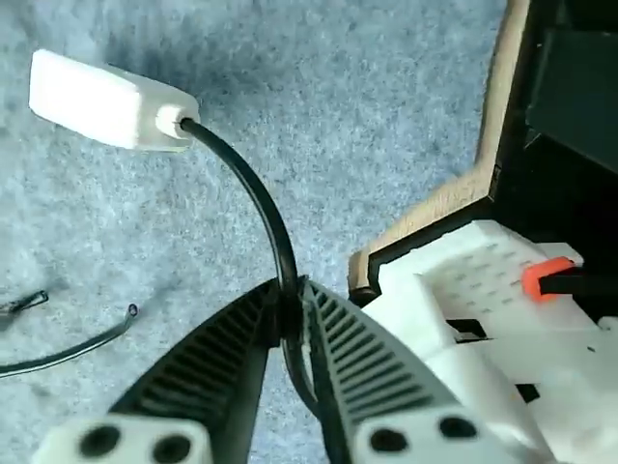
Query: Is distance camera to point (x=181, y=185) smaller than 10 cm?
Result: No.
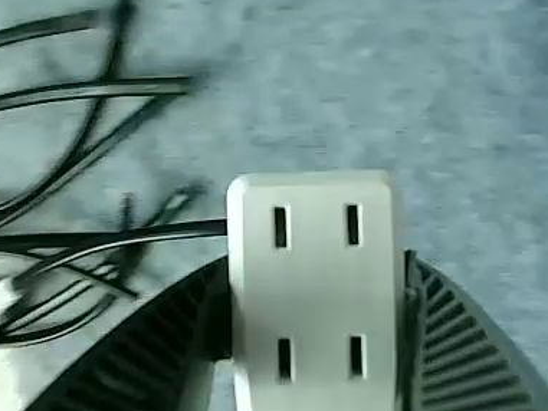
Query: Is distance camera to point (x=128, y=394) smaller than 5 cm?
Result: No.
